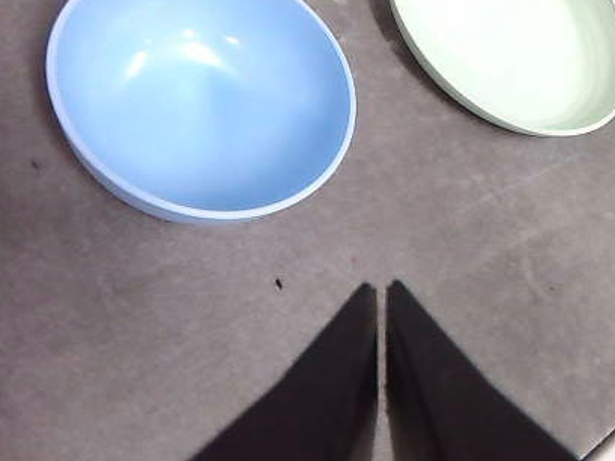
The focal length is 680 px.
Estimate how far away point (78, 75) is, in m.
0.303
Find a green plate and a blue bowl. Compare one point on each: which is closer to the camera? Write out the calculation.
Green plate: at (510, 18), depth ≈ 49.8 cm
Blue bowl: at (202, 89), depth ≈ 35.4 cm
Depths: 35.4 < 49.8
Answer: blue bowl
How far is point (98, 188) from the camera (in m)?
0.319
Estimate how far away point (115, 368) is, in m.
0.288
